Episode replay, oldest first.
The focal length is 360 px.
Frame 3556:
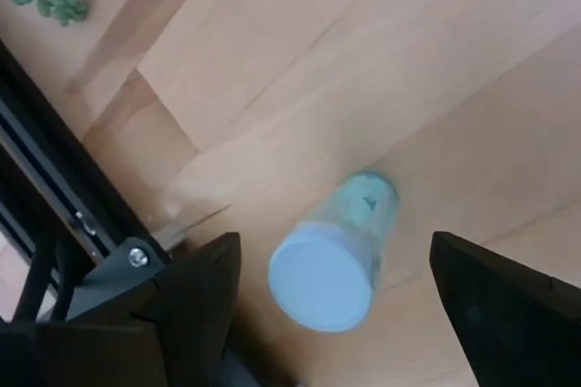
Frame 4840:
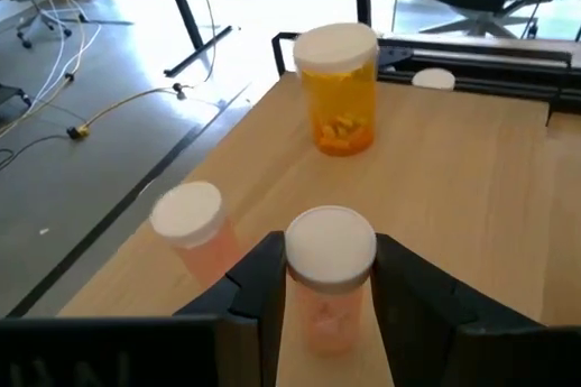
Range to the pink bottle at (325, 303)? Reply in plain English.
Roughly 4.2 inches.
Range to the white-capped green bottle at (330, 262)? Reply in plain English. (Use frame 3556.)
It's about 3.2 inches away.
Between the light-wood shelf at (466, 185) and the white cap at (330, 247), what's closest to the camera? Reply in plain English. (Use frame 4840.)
It's the white cap.
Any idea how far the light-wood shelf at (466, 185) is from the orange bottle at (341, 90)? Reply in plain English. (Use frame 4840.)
The distance is about 3.3 inches.
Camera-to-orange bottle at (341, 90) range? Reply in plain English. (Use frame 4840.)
Depth: 7.6 inches.
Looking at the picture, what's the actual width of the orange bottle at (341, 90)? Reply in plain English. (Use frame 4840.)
Best guess: 1.5 inches.
